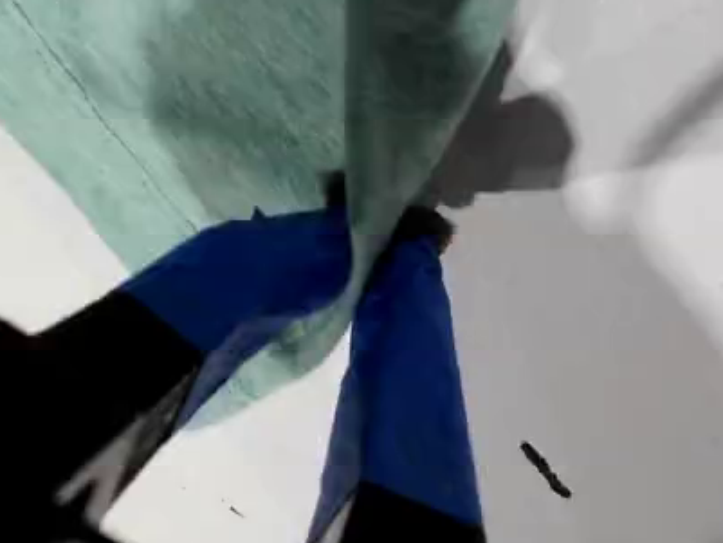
Measured from the camera, is the surface at (649, 542) farther than the surface at (640, 282)? Yes or no?
Answer: Yes
Given the surface at (13, 15) and the surface at (718, 222), return the one closer to the camera.
Answer: The surface at (718, 222)
How far is the surface at (640, 282) from the surface at (639, 215)? No need to be exact.
Answer: Roughly 14 millimetres
Give me the depth of the surface at (54, 55). No need to be exact.
Answer: Roughly 184 millimetres
